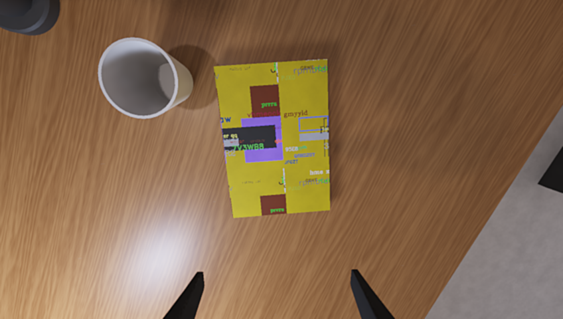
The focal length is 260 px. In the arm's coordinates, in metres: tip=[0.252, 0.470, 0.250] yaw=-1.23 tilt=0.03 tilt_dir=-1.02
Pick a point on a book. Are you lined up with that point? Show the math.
Book: pixel (275, 136)
Spot straight below the gripper: (271, 142)
Offset right in the image ≈ 0.006 m
Offset up in the image ≈ 0.008 m
Image right, in the arm's axes = (cos(yaw), sin(yaw)) = (cos(-1.23), sin(-1.23)) = (0.334, -0.942)
Image up, in the arm's axes = (-sin(yaw), cos(yaw)) = (0.942, 0.334)
Move = offset right · image right + offset up · image up = 0.006 · (0.334, -0.942) + 0.008 · (0.942, 0.334) = (0.010, -0.003) m
Goal = tip + move = (0.252, 0.470) + (0.010, -0.003) = (0.262, 0.467) m
Distance to move = √(0.010² + (-0.003)²) = 0.010 m
Lined up (within 0.02 m)? 0.010 < 0.02, so yes
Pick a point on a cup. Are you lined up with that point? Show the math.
Cup: pixel (142, 78)
Spot straight below the gripper: (271, 142)
Offset right in the image ≈ -0.170 m
Offset up in the image ≈ 0.089 m
Image right, in the arm's axes = (cos(yaw), sin(yaw)) = (cos(-1.23), sin(-1.23)) = (0.334, -0.942)
Image up, in the arm's axes = (-sin(yaw), cos(yaw)) = (0.942, 0.334)
Move = offset right · image right + offset up · image up = -0.170 · (0.334, -0.942) + 0.089 · (0.942, 0.334) = (0.027, 0.190) m
Goal = tip + move = (0.252, 0.470) + (0.027, 0.190) = (0.279, 0.660) m
Distance to move = √(0.027² + 0.190²) = 0.192 m
Lined up (within 0.02 m)? 0.192 ≥ 0.02, so no
